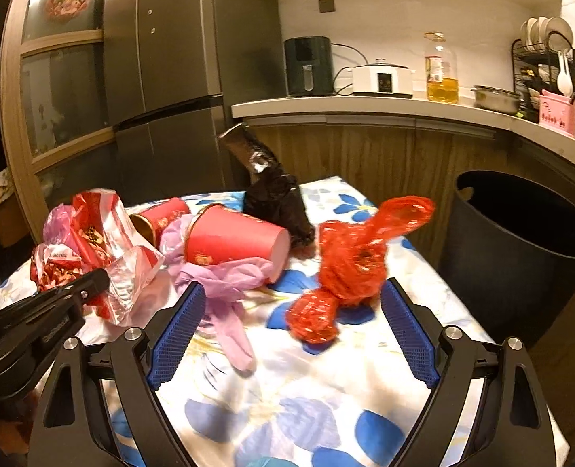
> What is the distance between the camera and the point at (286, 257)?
244 mm.
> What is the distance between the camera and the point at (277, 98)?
1120 mm.
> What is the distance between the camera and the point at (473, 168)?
623 mm.
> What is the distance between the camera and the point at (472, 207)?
184 mm.
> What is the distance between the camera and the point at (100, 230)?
182 mm.
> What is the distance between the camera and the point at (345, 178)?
822 mm.
